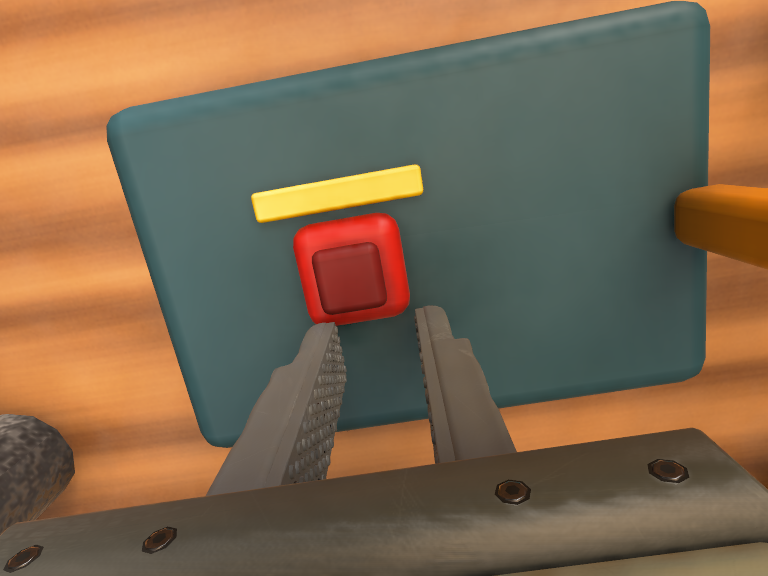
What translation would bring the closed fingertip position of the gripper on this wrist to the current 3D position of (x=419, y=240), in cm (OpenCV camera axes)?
(1.6, -4.1, 0.7)

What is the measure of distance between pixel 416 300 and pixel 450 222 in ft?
0.117

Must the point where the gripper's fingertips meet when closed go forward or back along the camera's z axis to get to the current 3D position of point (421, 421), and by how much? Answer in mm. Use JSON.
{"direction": "forward", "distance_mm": 132}

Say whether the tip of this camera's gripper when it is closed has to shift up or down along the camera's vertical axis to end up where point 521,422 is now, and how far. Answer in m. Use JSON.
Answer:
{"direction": "down", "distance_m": 0.069}

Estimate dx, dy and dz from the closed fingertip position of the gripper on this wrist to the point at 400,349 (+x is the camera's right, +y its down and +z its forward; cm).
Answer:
(0.9, 0.5, 2.1)

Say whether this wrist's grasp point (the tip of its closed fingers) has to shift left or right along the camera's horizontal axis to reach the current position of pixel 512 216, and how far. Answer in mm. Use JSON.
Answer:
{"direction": "right", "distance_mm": 53}

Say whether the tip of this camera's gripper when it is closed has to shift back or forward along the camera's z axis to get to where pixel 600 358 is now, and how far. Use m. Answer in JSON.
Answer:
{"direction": "forward", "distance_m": 0.020}

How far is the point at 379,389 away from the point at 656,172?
0.144 meters

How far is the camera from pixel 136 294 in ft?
0.967

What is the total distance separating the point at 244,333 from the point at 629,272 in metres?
0.165

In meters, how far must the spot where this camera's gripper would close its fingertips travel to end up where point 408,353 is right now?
0.025

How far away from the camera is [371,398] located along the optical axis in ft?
0.695

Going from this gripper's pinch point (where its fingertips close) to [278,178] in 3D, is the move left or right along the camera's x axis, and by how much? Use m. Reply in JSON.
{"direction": "left", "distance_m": 0.040}

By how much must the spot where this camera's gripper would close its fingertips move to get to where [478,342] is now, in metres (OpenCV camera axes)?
(0.043, 0.002, 0.019)

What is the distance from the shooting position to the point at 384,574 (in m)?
0.055

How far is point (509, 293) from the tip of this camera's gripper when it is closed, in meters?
0.059

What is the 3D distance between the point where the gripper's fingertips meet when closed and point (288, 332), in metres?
0.044

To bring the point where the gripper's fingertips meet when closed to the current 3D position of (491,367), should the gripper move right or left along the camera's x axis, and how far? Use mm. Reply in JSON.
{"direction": "right", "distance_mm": 49}

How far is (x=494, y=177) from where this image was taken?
18.4cm

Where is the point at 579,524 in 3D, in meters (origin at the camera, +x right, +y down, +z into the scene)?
(0.024, 0.029, 0.057)
